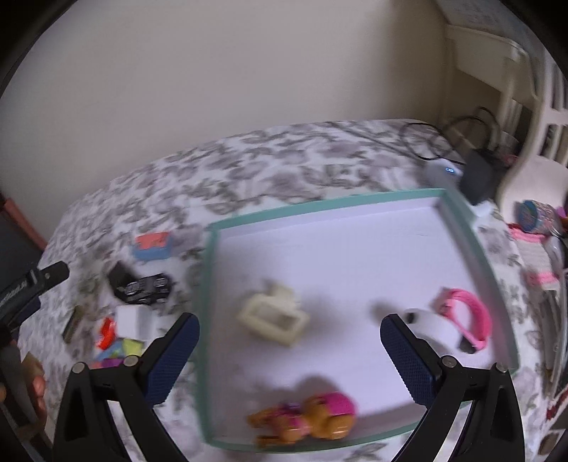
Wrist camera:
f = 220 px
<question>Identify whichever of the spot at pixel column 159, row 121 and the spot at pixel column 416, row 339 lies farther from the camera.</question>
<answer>the spot at pixel column 159, row 121</answer>
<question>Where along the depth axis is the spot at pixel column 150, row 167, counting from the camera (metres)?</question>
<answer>0.457 meters</answer>
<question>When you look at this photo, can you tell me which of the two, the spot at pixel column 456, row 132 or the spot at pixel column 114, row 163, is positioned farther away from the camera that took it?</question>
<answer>the spot at pixel column 114, row 163</answer>
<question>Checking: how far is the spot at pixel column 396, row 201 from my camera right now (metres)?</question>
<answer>0.235 meters</answer>
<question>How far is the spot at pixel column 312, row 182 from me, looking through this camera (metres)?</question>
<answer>0.299 meters</answer>
